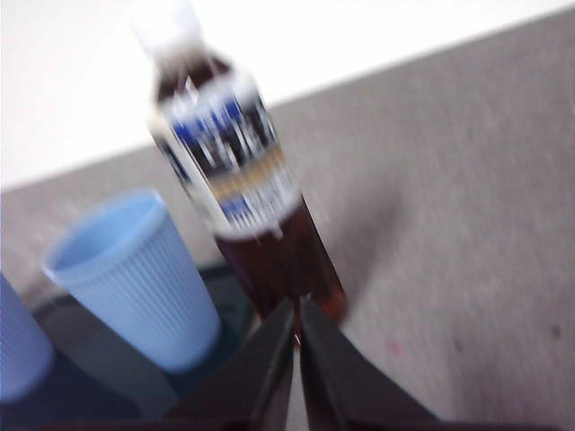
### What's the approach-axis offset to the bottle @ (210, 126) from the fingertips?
I'd say 9.3 centimetres.

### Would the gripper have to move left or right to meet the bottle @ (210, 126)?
The answer is left.

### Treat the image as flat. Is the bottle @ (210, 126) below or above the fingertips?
The bottle @ (210, 126) appears above the fingertips in the image.

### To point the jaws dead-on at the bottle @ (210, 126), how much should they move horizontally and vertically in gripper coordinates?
Go 4.1 centimetres to the left and 4.1 centimetres up.

